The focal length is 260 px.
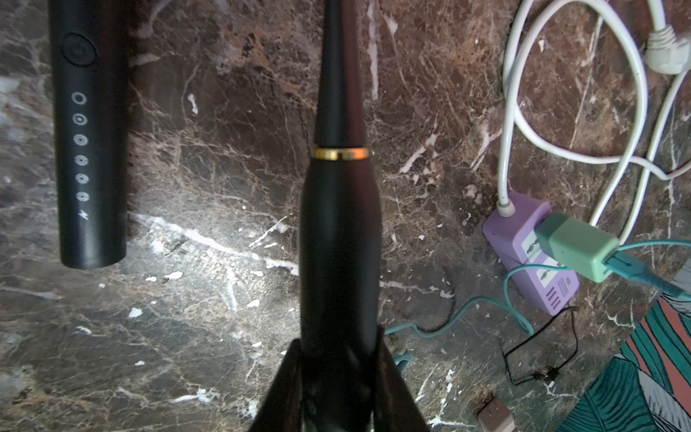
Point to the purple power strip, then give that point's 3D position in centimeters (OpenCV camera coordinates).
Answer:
[520,237], at (15.4, 1.8, 23.3)

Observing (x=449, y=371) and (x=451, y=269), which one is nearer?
(x=451, y=269)

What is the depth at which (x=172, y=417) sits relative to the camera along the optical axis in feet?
0.62

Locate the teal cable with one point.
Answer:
[468,306]

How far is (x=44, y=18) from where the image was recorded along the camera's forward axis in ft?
0.33

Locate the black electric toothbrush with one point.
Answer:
(340, 222)

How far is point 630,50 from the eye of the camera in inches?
9.32

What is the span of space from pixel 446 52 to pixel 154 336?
10.41 inches

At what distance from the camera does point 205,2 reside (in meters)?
0.12

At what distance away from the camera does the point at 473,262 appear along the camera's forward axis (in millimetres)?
269

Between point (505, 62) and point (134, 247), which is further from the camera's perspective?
point (505, 62)

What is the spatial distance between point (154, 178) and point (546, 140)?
1.062 feet

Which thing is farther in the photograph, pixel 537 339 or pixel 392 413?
pixel 537 339

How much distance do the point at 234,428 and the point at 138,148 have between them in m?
0.22

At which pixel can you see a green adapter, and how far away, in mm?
(575, 250), 209 mm

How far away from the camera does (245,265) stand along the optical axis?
17.1 cm

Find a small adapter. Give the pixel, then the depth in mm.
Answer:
(496, 422), 374 mm

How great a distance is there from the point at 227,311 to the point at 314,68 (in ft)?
0.52

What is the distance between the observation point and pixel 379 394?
6.6 cm

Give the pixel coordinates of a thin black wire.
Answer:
(540, 352)

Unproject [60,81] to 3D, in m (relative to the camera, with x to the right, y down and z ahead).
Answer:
(-0.110, -0.049, 0.093)

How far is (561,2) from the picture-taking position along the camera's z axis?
0.639ft

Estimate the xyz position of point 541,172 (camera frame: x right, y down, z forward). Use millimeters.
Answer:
(198, -42, 266)
